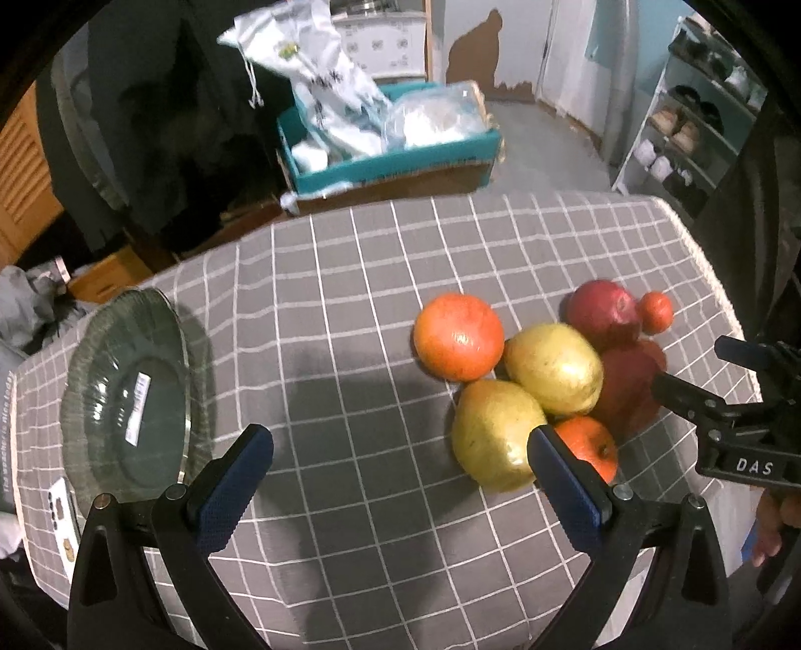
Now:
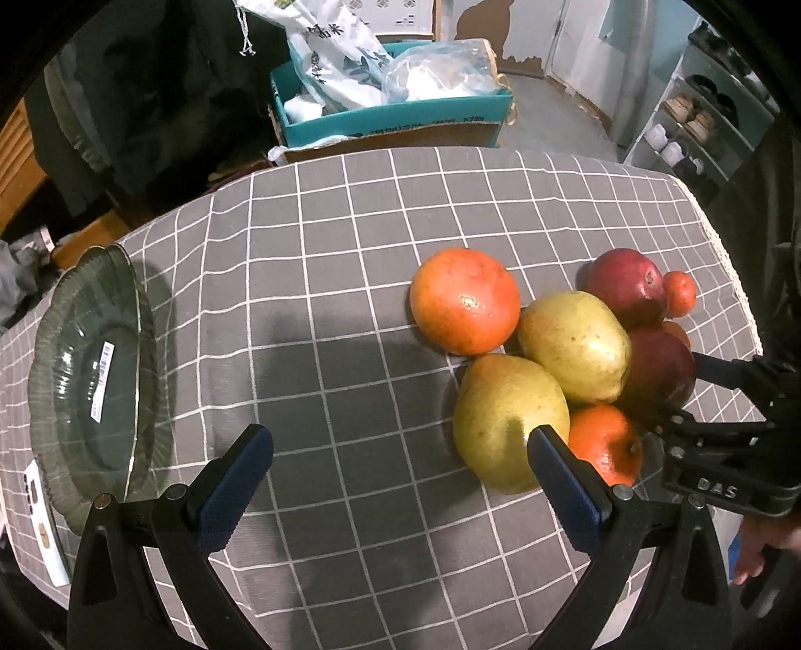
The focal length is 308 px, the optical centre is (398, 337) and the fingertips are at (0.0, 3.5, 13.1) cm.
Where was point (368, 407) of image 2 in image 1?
[382, 426]
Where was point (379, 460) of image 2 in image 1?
[390, 470]
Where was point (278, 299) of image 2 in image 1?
[304, 340]
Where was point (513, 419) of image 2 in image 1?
[497, 430]
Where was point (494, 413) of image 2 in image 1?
[481, 425]
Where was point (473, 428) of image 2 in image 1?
[465, 439]
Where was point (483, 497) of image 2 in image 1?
[480, 499]
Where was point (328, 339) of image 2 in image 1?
[347, 372]
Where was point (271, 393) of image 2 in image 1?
[302, 417]
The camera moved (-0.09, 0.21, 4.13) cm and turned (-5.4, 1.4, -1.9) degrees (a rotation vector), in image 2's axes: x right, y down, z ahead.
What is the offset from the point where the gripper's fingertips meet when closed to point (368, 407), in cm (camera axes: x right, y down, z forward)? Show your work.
Same point in image 1: (382, 426)
Lens distortion: too large to triangulate
Depth ≈ 17.7 cm
Right of the camera = (x - centre x) * depth / focal length = (368 - 398) * 17.7 / 308 = -1.7 cm
Down from the camera = (y - centre y) * depth / focal length = (407 - 337) * 17.7 / 308 = 4.0 cm
Offset = (right, down, depth) - fingertips = (-1.7, 4.0, 17.7) - (0.0, 3.5, 13.1) = (-1.7, 0.5, 4.6) cm
Is that point where the fingertips would close? no
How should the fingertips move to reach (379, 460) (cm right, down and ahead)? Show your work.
Same point in image 1: (390, 470)
Lens distortion: too large to triangulate
Depth ≈ 16.7 cm
Right of the camera ≈ -1.1 cm
Down from the camera ≈ 7.1 cm
Offset = (right, down, depth) - fingertips = (-1.1, 7.1, 16.7) - (0.0, 3.5, 13.1) = (-1.1, 3.6, 3.6) cm
Is that point where the fingertips would close? no
